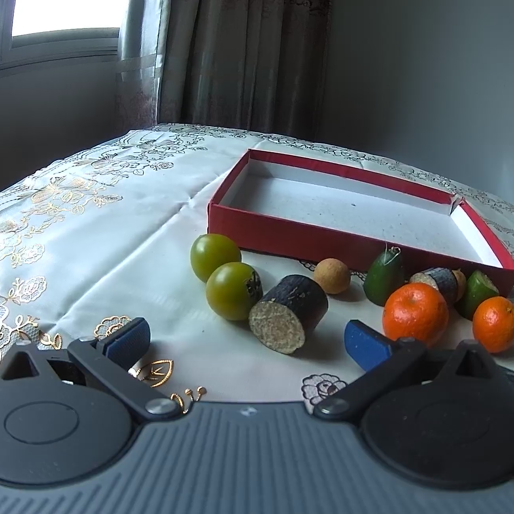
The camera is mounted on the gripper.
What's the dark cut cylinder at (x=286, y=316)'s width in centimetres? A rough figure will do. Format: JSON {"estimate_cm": 3}
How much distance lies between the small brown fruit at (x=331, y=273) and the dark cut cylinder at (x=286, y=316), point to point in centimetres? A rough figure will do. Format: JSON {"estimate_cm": 7}
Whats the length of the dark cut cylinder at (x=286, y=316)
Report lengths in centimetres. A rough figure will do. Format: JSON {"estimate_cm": 5}
